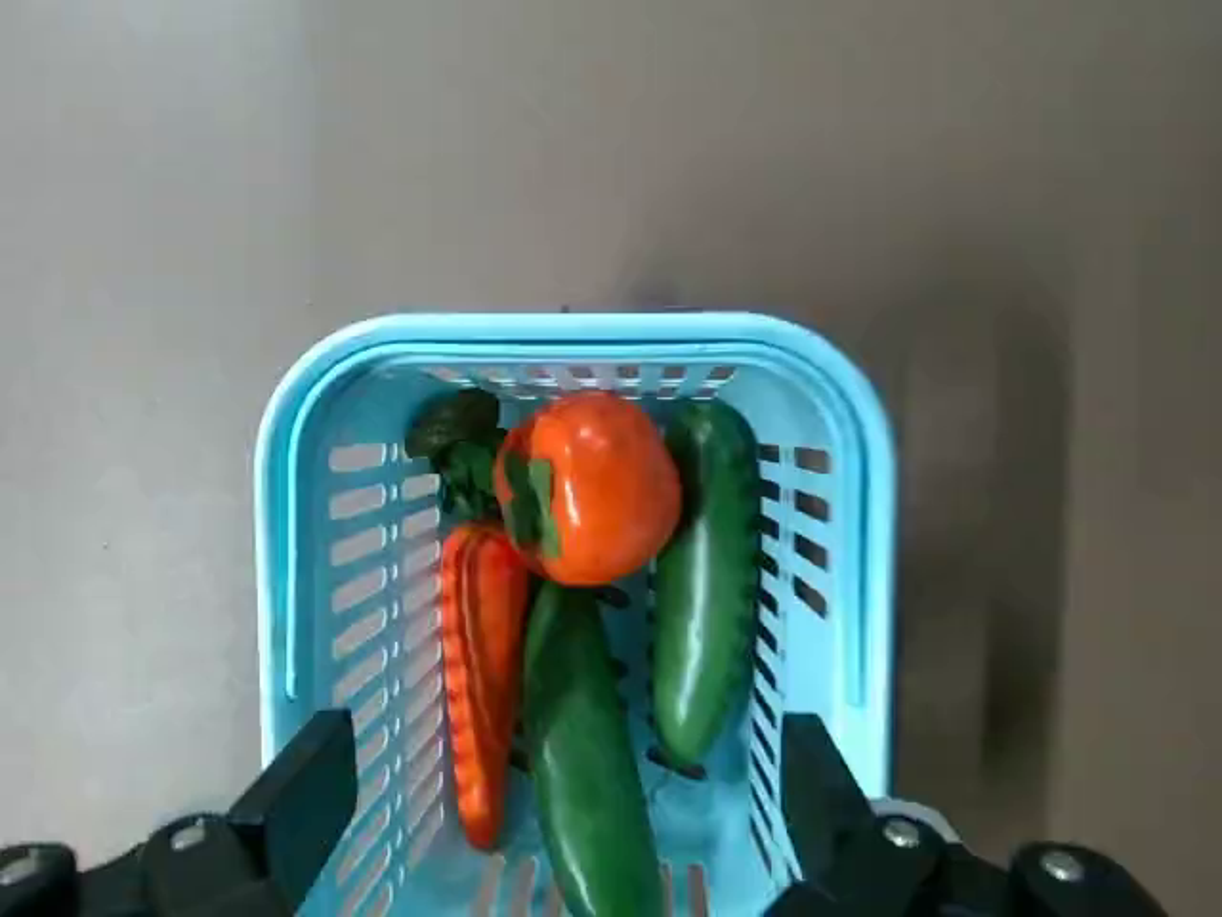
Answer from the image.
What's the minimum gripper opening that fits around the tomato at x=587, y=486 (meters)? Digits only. 0.078
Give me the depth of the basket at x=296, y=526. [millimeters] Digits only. 237
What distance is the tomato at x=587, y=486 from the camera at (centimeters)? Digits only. 29.7
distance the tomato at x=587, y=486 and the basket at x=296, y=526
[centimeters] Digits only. 11.0
